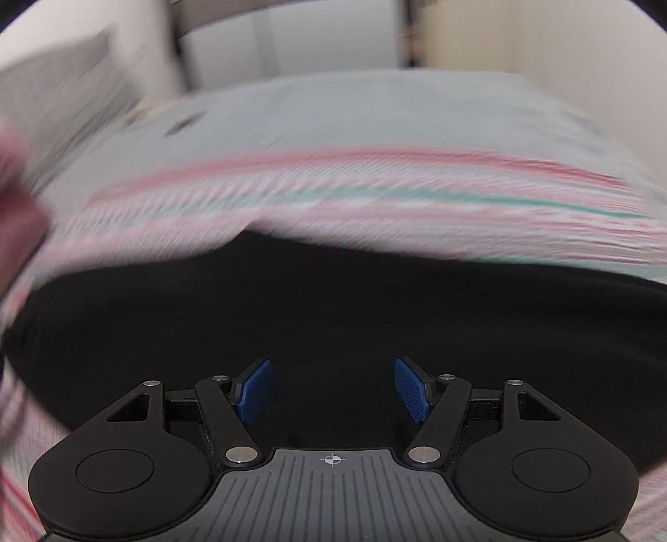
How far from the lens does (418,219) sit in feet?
0.973

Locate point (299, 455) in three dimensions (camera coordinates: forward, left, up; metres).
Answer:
(0.057, 0.008, -0.033)

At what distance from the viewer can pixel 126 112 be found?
104.6cm

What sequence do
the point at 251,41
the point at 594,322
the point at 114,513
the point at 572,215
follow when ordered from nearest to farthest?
the point at 114,513, the point at 594,322, the point at 572,215, the point at 251,41

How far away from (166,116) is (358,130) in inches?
30.69

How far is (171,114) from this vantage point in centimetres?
81.0

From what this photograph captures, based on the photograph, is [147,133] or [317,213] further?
[147,133]

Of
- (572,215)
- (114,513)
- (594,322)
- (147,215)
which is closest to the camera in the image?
(114,513)

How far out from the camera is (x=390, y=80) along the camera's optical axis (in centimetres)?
74.2

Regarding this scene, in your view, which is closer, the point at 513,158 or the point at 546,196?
the point at 546,196

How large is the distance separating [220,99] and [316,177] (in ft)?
2.424

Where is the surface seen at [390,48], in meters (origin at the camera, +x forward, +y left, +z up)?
(1.480, -0.328, 1.498)

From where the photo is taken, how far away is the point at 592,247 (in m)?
0.251

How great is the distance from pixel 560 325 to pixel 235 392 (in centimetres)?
23.1

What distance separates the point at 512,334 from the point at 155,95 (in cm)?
171.6

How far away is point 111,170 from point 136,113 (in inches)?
32.87

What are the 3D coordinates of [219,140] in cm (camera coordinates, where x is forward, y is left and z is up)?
(51.7, 22.5, 28.8)

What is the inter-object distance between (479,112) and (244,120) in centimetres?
49.8

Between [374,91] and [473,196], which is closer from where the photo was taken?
[473,196]

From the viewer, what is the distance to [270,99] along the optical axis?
697mm

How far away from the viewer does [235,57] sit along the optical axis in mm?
1590

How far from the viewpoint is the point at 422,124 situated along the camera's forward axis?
475 millimetres

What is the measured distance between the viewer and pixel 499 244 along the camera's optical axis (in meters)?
0.265
